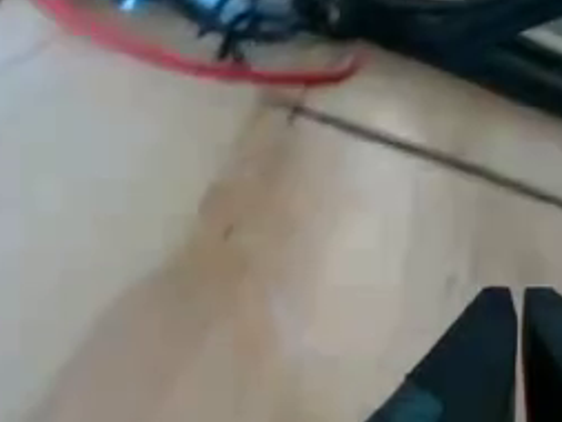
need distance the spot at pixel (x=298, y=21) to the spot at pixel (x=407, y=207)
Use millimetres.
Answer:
Roughly 141 millimetres in a straight line.
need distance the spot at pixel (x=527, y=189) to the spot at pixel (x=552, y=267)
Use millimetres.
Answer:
Roughly 62 millimetres in a straight line.
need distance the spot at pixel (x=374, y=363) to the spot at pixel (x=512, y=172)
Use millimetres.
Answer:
Roughly 165 millimetres in a straight line.
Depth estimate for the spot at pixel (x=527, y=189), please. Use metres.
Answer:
The spot at pixel (x=527, y=189) sits about 0.335 metres away.
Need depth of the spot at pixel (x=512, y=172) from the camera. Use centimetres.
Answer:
The depth is 34.2 centimetres.
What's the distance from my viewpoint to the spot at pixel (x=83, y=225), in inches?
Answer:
Approximately 9.3 inches.
